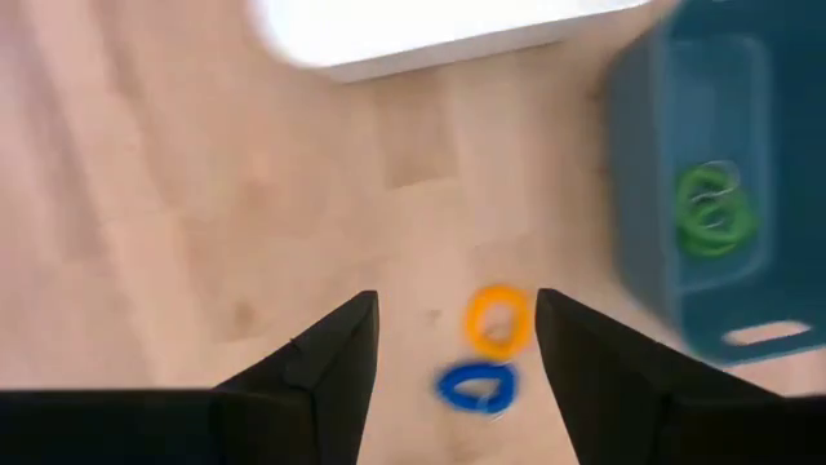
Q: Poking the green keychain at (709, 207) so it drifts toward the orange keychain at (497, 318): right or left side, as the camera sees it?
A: right
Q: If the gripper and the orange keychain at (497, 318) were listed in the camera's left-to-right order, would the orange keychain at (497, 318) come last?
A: yes
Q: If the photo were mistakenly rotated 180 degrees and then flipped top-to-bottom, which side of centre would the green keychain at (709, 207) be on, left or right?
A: left
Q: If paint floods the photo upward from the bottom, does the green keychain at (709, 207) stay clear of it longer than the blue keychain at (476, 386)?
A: yes
